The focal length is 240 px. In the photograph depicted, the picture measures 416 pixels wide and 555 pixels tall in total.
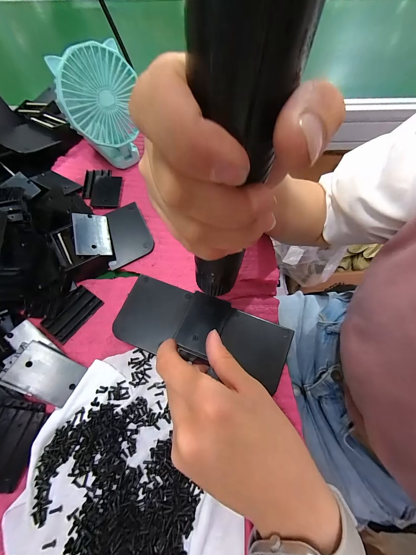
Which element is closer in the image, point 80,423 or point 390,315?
point 80,423

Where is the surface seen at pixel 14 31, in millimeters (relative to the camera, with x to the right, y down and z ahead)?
(-705, -895, 864)

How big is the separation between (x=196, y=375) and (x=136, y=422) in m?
0.097

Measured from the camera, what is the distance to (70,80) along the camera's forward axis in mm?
258

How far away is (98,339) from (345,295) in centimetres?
40.3

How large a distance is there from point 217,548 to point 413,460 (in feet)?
0.574

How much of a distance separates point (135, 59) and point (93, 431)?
129.5 centimetres

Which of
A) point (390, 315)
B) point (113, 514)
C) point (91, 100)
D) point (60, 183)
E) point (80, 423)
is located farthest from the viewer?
point (60, 183)

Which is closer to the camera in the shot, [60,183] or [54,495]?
[54,495]

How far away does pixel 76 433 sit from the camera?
196mm

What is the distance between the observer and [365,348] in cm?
26.7

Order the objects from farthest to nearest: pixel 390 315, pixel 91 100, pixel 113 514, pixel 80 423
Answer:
1. pixel 91 100
2. pixel 390 315
3. pixel 80 423
4. pixel 113 514

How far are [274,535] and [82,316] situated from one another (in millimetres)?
228

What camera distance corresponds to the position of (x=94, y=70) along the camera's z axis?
0.883ft

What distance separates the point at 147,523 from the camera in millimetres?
170

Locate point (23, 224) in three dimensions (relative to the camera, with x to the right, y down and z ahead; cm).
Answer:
(-20.1, -5.7, 25.9)

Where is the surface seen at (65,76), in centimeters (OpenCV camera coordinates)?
(-15.2, -21.5, 25.4)

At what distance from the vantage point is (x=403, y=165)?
215mm

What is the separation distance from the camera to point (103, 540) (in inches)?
6.41

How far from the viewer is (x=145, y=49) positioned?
3.107ft

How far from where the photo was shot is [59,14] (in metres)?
0.762

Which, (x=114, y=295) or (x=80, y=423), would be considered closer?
(x=80, y=423)

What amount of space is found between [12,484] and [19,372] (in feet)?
0.265
